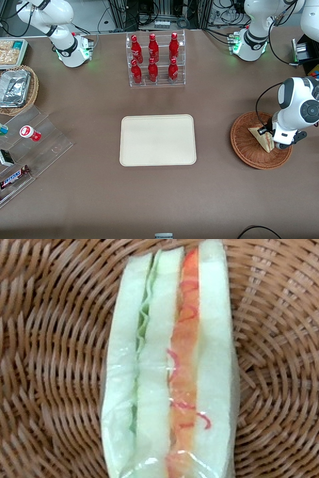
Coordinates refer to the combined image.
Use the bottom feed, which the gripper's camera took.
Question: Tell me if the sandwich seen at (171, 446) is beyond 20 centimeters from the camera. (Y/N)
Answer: N

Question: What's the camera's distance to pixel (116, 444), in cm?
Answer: approximately 14.4 centimeters

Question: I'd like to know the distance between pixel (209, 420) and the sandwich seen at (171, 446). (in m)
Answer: approximately 0.016 meters

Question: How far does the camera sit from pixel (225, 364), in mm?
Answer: approximately 152 millimeters

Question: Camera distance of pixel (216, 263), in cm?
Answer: approximately 17.6 centimeters

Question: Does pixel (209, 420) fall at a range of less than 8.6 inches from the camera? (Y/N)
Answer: Y

